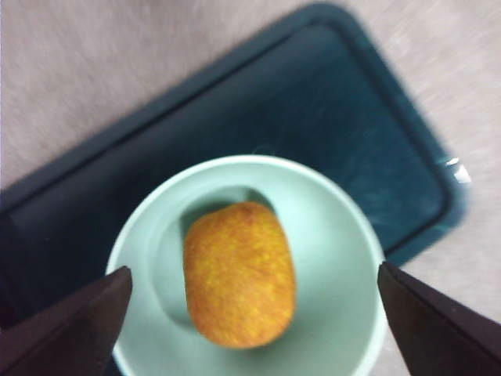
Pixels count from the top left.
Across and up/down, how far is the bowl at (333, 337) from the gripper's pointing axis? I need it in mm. Right 37 mm, then down 59 mm
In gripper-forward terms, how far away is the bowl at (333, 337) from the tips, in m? Roughly 0.034 m
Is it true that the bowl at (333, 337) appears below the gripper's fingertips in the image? Yes
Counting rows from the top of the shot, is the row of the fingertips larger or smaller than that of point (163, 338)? Smaller
